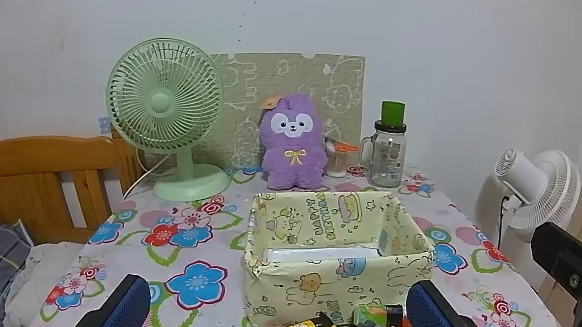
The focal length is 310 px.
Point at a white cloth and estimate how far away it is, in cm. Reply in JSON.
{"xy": [48, 263], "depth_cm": 51.7}
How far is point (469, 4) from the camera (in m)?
0.60
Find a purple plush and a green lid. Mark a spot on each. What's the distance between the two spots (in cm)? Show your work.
Purple plush: pixel (291, 134), depth ~ 64.4 cm
Green lid: pixel (392, 115), depth ~ 60.6 cm
Gap across the image ~ 21.4 cm
Depth gap = 64.4 - 60.6 = 3.8 cm
Straight-line distance = sqrt(gap across the image**2 + depth gap**2) = sqrt(21.4**2 + 3.8**2) = 21.7 cm
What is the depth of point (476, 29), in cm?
63.1
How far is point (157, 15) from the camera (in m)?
0.61
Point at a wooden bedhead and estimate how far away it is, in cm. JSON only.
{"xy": [20, 172], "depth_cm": 71.0}
